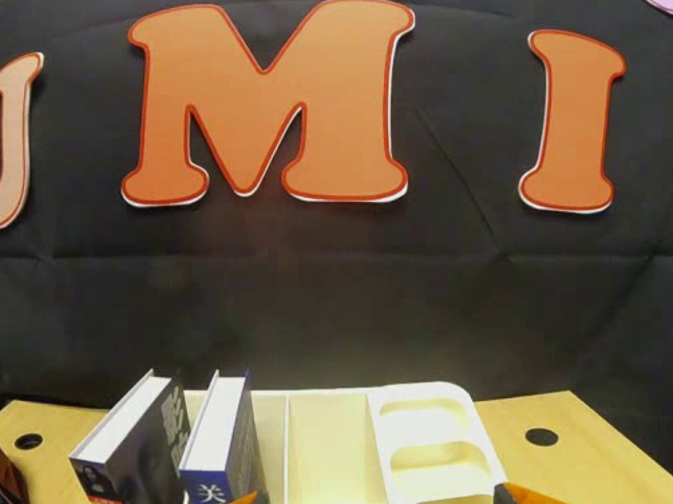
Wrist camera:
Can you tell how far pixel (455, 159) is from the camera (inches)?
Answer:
about 20.0 in
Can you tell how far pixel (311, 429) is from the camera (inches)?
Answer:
about 16.2 in
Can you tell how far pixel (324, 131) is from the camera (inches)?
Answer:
about 19.4 in
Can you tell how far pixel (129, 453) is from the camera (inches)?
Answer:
about 9.3 in
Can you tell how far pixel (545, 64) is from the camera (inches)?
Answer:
about 18.8 in
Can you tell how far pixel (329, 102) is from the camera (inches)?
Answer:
about 19.0 in
